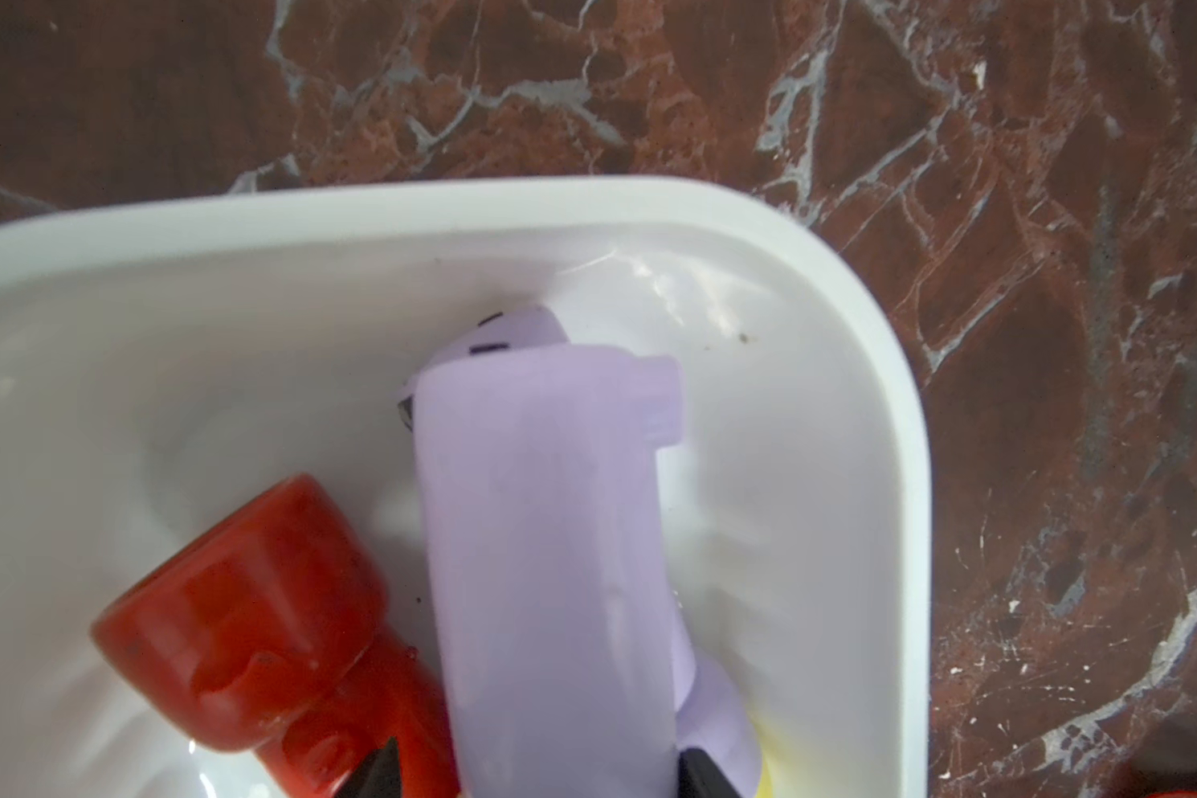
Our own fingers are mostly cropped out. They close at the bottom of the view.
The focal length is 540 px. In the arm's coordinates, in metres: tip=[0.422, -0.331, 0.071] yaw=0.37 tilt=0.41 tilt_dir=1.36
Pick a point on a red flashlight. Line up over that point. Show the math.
Red flashlight: pixel (269, 610)
Spot straight below the gripper: (537, 775)
Error right in the image ~ -0.045 m
Error up in the image ~ 0.027 m
Image right, in the arm's axes = (cos(yaw), sin(yaw)) = (cos(0.37), sin(0.37)) = (0.932, 0.362)
Image up, in the arm's axes = (-sin(yaw), cos(yaw)) = (-0.362, 0.932)
Move = error right * image right + error up * image up = -0.045 * (0.932, 0.362) + 0.027 * (-0.362, 0.932) = (-0.052, 0.009) m
Target = tip + move = (0.422, -0.331) + (-0.052, 0.009) = (0.370, -0.322) m
Length of the move = sqrt((-0.052)**2 + 0.009**2) = 0.053 m
Lined up to begin with (within 0.02 m)? 0.053 >= 0.02, so no
